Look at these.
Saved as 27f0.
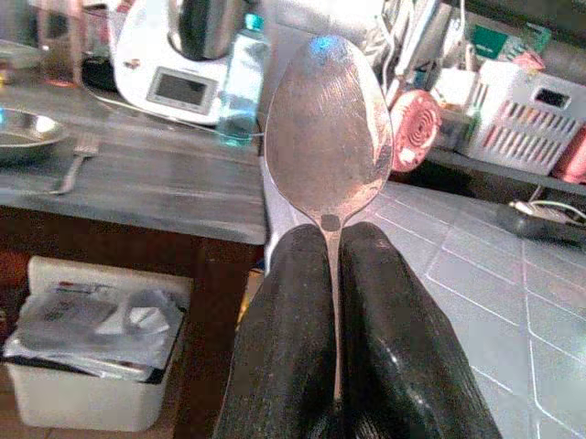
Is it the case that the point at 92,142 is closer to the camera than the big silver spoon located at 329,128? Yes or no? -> No
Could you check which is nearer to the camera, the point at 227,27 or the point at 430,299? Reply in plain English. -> Should be the point at 430,299.
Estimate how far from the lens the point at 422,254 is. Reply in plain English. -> It's about 45.9 centimetres away.
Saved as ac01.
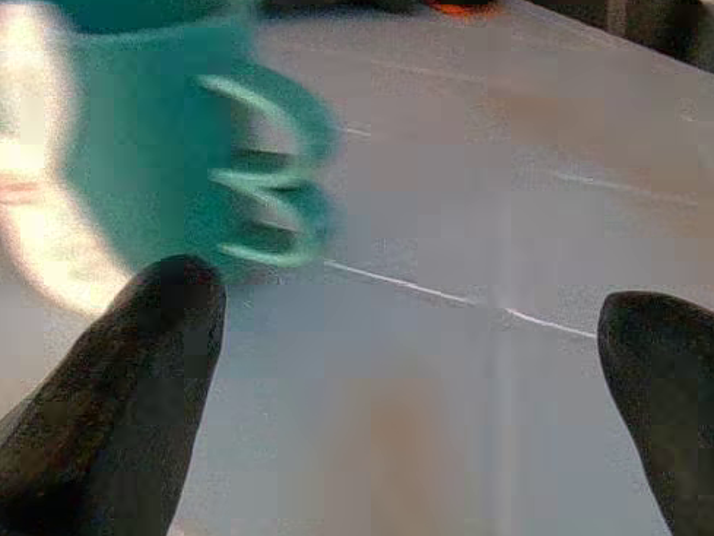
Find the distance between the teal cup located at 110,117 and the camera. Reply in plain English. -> The teal cup located at 110,117 sits about 13.4 centimetres away.
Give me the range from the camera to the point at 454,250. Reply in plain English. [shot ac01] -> Roughly 23.6 centimetres from the viewpoint.
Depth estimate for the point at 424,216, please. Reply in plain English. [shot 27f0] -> 60.4 centimetres or so.
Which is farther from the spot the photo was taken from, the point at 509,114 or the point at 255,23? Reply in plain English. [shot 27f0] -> That would be the point at 509,114.
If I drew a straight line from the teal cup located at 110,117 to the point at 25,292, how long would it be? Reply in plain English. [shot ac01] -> approx 10.5 centimetres
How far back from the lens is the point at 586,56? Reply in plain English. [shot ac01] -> I'd say 42.7 centimetres.
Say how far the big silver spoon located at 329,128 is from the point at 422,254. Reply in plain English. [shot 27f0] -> Best guess: 38.2 centimetres.
